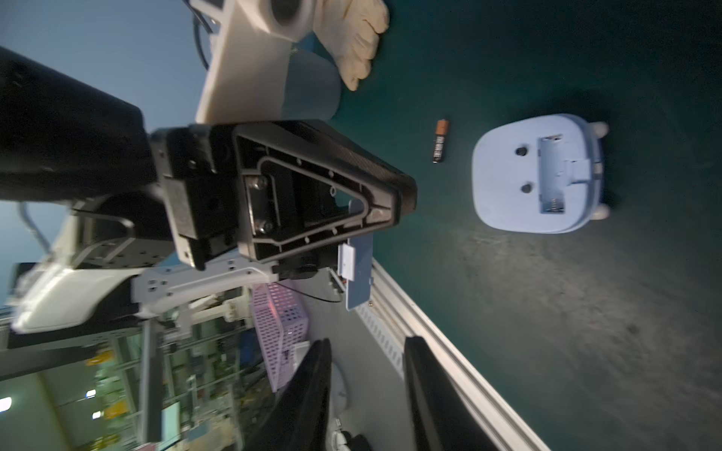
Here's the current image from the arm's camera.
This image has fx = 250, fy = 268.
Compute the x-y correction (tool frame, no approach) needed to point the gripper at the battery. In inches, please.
Jog 3.7 inches right and 1.4 inches up.
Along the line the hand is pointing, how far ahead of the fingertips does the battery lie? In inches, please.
I'd say 10.7 inches.
